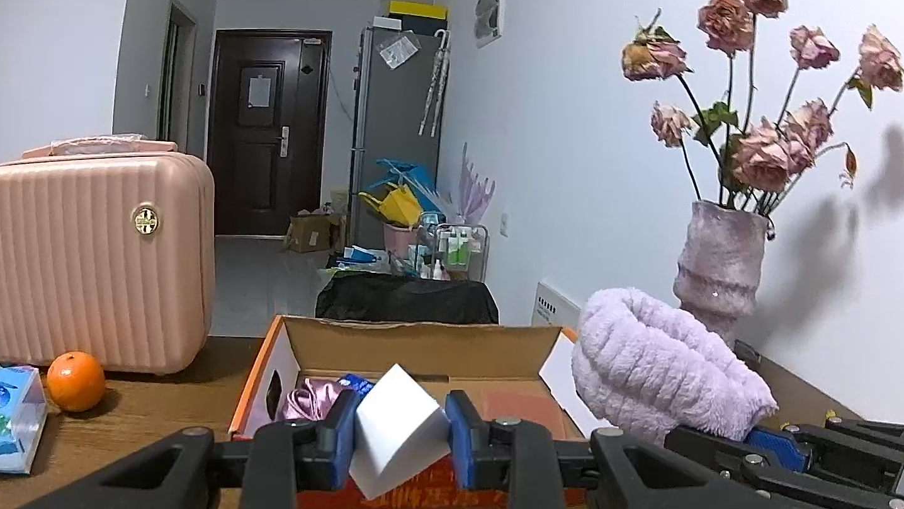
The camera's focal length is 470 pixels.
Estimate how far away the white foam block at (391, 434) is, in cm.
13.6
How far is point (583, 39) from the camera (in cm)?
129.4
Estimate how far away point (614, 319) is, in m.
0.195
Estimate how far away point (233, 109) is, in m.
4.314
